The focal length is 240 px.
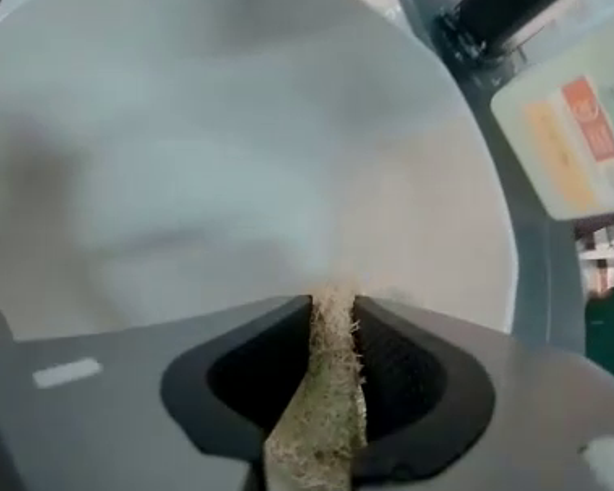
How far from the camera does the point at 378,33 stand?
0.106 m

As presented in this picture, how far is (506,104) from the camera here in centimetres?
9.6

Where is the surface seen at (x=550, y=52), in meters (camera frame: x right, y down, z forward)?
(2.022, -1.454, 0.999)

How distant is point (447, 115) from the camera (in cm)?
10.5

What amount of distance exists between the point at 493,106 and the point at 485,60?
3.7 cm

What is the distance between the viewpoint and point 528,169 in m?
0.108

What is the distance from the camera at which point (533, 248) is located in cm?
12.1

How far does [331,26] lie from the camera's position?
114 mm

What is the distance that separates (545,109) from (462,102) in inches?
1.76

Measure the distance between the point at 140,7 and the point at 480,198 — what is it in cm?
24.1

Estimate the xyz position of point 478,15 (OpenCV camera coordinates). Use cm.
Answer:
(10.6, -13.6, 8.3)

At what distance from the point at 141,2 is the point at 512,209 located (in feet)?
0.906

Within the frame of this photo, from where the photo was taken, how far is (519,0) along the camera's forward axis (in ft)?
0.193

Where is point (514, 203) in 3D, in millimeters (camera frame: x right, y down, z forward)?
(124, -18, 116)

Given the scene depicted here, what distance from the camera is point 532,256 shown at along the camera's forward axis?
0.121 meters

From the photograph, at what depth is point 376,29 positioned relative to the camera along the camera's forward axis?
10.5 centimetres

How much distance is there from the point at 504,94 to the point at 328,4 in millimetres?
126
